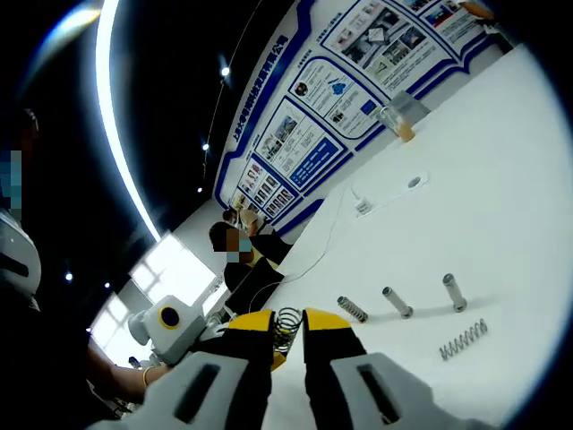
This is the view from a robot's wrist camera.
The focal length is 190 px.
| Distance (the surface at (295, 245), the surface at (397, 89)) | 185 centimetres |
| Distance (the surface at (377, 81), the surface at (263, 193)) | 279 centimetres |
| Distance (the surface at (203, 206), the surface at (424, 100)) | 524 centimetres |
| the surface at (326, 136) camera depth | 219 centimetres |
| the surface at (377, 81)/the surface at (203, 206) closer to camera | the surface at (377, 81) |
